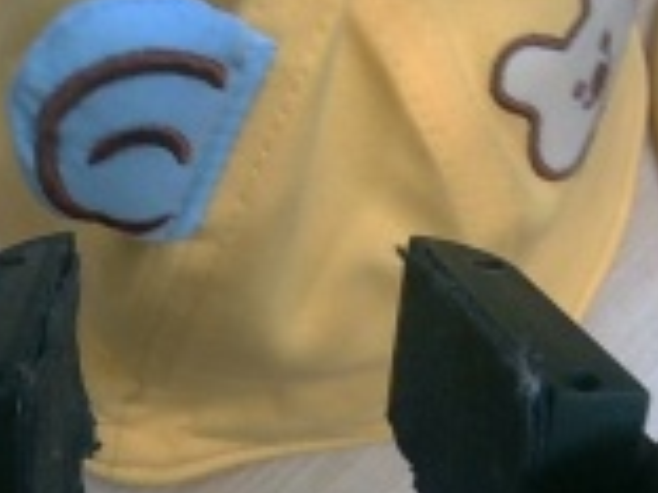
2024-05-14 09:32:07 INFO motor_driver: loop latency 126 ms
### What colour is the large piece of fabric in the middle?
The fabric is yellow.

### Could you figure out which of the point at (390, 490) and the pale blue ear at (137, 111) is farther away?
The point at (390, 490) is deeper.

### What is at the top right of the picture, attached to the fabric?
It is a pale bone-shaped patch with a dark outline.

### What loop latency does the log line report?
126 ms

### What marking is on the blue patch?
It has curved brown embroidered lines, with a short arc inside a larger one.

